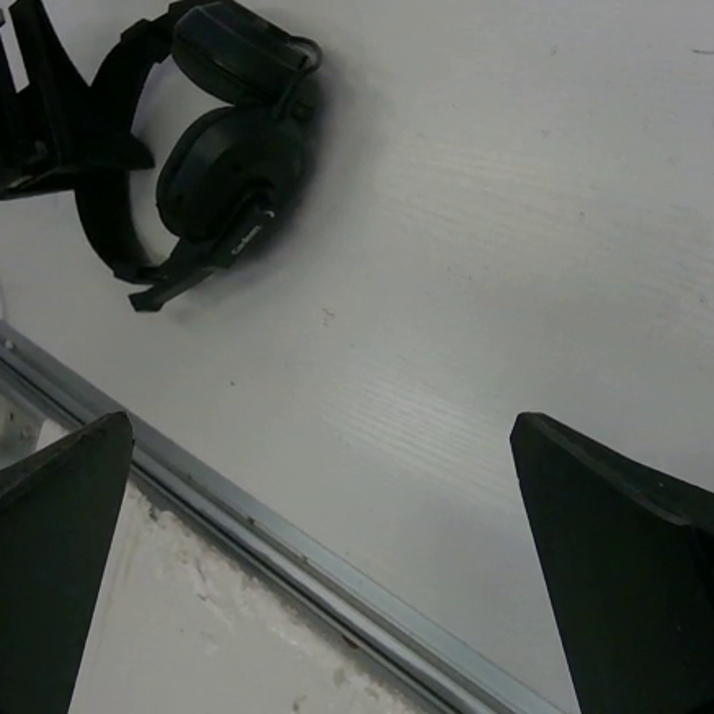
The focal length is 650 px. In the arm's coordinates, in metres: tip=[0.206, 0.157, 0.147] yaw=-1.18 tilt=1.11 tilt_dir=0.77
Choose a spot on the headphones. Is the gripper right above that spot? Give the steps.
Headphones: pixel (214, 142)
Going straight down, the gripper lands at: (545, 419)
Error right in the picture ≈ -0.132 m
Error up in the picture ≈ 0.137 m
Picture right, in the arm's axes = (cos(yaw), sin(yaw)) = (cos(-1.18), sin(-1.18)) = (0.381, -0.925)
Picture up, in the arm's axes = (-sin(yaw), cos(yaw)) = (0.925, 0.381)
Move = error right * picture right + error up * picture up = -0.132 * (0.381, -0.925) + 0.137 * (0.925, 0.381) = (0.076, 0.174) m
Target = tip + move = (0.206, 0.157) + (0.076, 0.174) = (0.282, 0.331) m
Distance to move = sqrt(0.076^2 + 0.174^2) = 0.190 m
Lined up (within 0.02 m)? 0.190 >= 0.02, so no
